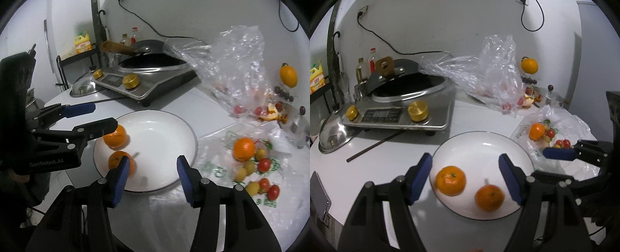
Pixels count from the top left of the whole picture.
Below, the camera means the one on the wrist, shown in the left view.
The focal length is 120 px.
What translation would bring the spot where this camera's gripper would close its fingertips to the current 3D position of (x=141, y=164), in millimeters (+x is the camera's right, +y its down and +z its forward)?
(-21, 26, 62)

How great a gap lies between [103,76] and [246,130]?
1.480 feet

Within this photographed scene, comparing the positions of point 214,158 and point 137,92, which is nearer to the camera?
point 214,158

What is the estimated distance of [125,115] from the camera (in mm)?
254

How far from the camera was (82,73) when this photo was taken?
954 millimetres

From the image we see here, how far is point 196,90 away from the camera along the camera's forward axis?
39.8 cm

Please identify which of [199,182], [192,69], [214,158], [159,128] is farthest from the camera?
[192,69]

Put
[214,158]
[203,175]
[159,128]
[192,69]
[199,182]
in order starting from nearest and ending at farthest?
[199,182] < [203,175] < [214,158] < [159,128] < [192,69]

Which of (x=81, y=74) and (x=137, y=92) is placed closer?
(x=137, y=92)

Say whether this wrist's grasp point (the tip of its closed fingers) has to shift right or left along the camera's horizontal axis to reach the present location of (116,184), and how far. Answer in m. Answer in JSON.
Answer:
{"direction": "left", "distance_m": 0.027}

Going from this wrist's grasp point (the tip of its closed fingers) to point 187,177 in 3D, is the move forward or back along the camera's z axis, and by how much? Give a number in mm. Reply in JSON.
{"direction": "back", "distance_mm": 45}

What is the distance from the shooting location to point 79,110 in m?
0.16

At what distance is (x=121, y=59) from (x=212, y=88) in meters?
0.39

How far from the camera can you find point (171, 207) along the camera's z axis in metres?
0.14

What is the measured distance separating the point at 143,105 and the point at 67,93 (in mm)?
512

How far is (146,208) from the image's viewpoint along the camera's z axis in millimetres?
137

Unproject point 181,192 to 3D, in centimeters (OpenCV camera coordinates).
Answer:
(4.2, 9.5, 15.1)

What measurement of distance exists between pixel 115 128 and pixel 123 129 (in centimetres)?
7.3

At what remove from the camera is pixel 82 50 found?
0.72 metres

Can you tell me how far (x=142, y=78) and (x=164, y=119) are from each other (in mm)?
133

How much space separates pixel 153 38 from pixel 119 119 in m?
0.65

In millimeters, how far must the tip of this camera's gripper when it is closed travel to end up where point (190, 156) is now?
68

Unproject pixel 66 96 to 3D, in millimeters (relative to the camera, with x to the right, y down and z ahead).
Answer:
(-461, -162, 502)

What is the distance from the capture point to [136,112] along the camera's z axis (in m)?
0.26

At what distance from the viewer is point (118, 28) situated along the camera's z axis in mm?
675

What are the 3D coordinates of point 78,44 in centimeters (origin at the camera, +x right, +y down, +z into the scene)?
(-63.3, -69.2, 67.9)

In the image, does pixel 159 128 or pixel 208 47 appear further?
pixel 208 47
